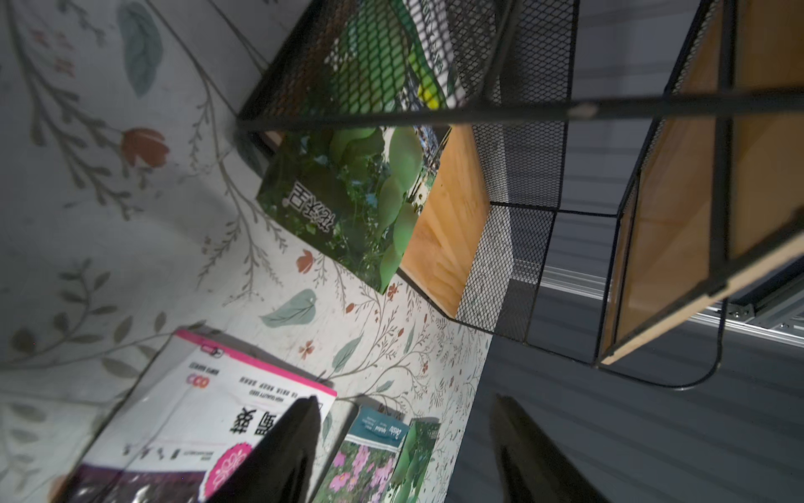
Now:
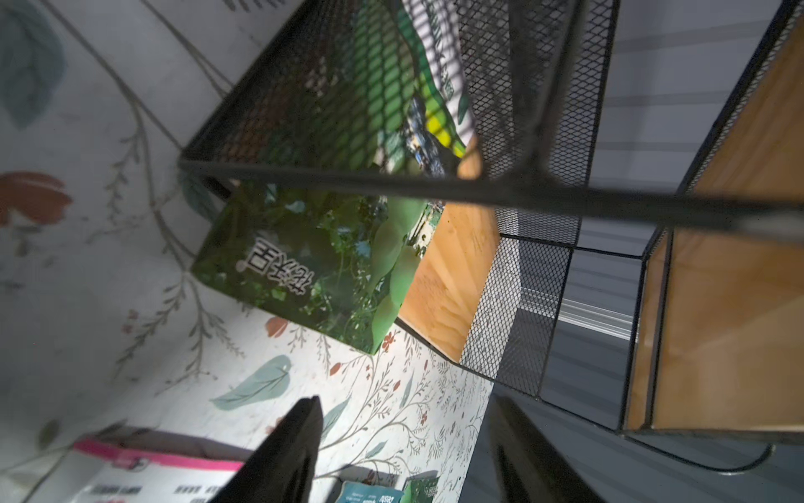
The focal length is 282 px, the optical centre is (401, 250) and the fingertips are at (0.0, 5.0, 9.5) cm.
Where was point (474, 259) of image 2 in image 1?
[466, 223]
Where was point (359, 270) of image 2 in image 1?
[369, 217]
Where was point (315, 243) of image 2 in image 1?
[335, 190]
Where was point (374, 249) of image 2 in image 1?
[380, 201]
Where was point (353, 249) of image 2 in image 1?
[363, 199]
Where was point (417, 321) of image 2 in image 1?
[417, 273]
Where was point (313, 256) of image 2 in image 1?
[334, 201]
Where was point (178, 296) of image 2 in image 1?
[235, 230]
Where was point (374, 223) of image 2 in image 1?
[379, 179]
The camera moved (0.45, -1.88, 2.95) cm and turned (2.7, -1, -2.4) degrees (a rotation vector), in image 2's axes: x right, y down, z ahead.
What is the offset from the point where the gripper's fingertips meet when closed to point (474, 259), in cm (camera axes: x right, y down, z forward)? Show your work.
Same point in image 1: (466, 223)
Lens distortion: small, but non-square pixels can throw off triangulation
Depth ~ 27.9 cm
Right of the camera = (x - centre x) * depth / focal length = (474 - 401) * 27.9 / 282 = 7.2 cm
Down from the camera = (y - centre y) * depth / focal length = (259 - 250) * 27.9 / 282 = 0.9 cm
From the fingertips = (right, down, depth) - fingertips = (7.2, 0.9, 27.9) - (0.0, 5.0, 9.5) = (7.2, -4.1, 18.4) cm
Would the fingertips close on that exact spot? no
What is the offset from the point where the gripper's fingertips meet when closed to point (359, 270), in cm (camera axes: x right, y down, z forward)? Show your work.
Same point in image 1: (369, 217)
Lens distortion: small, but non-square pixels can throw off triangulation
Depth ~ 13.0 cm
Right of the camera = (x - centre x) * depth / focal length = (359 - 401) * 13.0 / 282 = -1.9 cm
Down from the camera = (y - centre y) * depth / focal length = (270 - 250) * 13.0 / 282 = 0.9 cm
From the fingertips = (right, down, depth) - fingertips = (-1.9, 0.9, 13.0) - (0.0, 5.0, 9.5) = (-1.9, -4.1, 3.5) cm
Would the fingertips close on that exact spot? no
